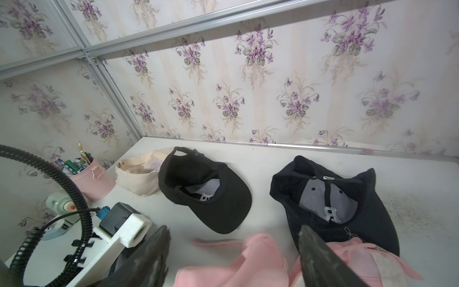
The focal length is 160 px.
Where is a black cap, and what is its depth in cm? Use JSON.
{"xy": [199, 183], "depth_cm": 49.9}
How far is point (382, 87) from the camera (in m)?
0.42
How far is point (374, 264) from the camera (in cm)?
26.8
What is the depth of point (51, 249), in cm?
44.6
